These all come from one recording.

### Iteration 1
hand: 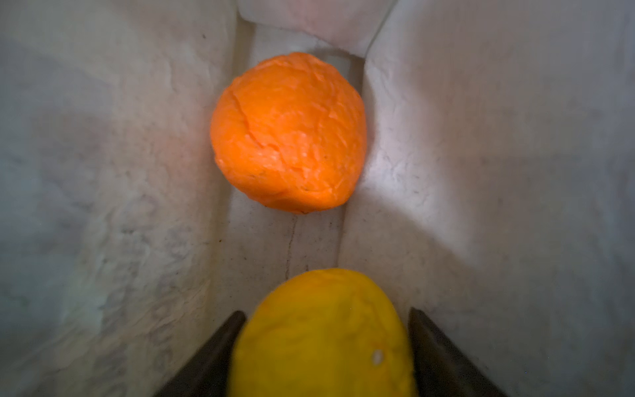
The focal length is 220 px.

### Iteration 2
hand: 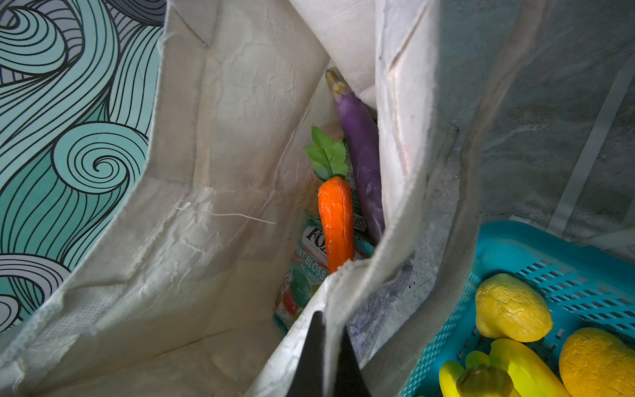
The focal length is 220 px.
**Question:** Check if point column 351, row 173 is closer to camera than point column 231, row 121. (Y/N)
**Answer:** N

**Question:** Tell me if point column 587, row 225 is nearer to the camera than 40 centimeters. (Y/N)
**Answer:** Y

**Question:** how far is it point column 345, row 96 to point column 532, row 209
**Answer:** That's roughly 24.0 centimeters.

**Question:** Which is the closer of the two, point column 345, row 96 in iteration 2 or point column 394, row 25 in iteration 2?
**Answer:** Point column 394, row 25 in iteration 2 is closest.

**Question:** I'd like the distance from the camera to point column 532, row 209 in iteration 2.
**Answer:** I'd estimate 25.1 centimeters.

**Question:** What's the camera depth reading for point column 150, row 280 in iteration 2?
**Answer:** Its depth is about 17.9 centimeters.

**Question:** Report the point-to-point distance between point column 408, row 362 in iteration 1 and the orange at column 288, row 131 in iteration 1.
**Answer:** 9.4 centimeters or so.

